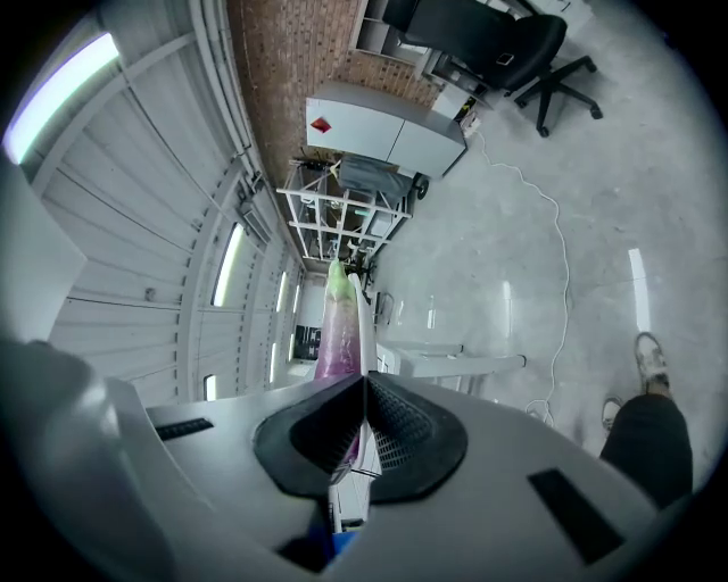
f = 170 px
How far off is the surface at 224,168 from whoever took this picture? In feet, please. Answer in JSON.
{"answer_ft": 5.2}
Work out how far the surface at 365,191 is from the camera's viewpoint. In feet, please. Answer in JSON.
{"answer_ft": 6.3}
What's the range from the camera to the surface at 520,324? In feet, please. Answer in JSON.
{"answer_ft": 2.3}
